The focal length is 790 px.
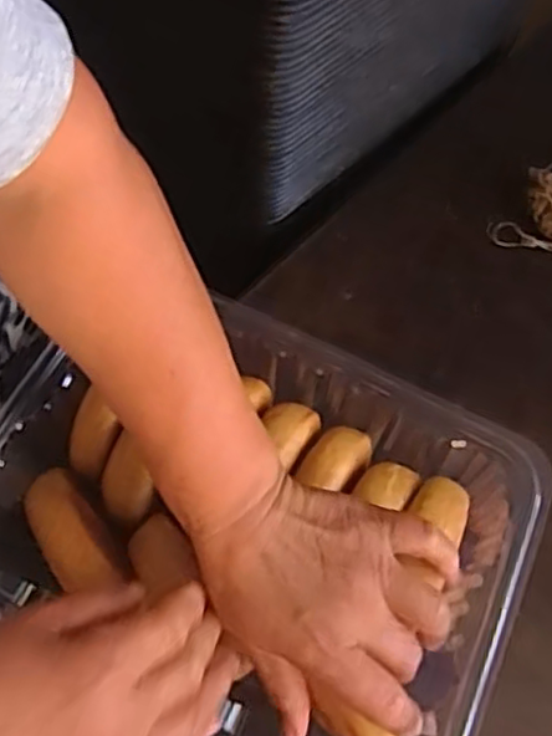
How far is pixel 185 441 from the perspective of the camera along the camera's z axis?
0.388 metres

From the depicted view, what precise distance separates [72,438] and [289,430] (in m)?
0.135

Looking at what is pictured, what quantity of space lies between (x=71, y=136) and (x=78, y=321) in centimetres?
8.4

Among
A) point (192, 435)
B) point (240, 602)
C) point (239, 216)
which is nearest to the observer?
point (192, 435)

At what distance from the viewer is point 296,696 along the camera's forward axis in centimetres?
44.8

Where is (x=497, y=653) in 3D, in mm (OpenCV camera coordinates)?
(116, 143, 446)

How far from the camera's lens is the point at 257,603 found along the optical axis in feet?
1.385

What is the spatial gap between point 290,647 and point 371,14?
15.81 inches

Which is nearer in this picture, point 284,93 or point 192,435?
point 192,435

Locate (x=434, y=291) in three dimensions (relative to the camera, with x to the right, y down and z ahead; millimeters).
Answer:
(132, -65, 655)

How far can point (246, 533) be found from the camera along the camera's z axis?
1.380ft

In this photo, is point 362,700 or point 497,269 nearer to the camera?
point 362,700

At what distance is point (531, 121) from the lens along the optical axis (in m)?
0.718

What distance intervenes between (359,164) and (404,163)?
1.91 inches

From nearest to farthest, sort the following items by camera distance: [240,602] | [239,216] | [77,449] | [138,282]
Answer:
[138,282], [240,602], [77,449], [239,216]

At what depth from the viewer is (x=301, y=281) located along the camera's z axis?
2.135 ft

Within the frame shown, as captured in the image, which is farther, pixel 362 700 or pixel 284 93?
pixel 284 93

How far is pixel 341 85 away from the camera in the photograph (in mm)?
578

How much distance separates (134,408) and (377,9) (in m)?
0.337

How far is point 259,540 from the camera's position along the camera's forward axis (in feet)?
1.387

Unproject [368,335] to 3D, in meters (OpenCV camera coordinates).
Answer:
(0.075, -0.029, 0.643)

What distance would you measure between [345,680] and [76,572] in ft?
0.523

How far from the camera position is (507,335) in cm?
64.1
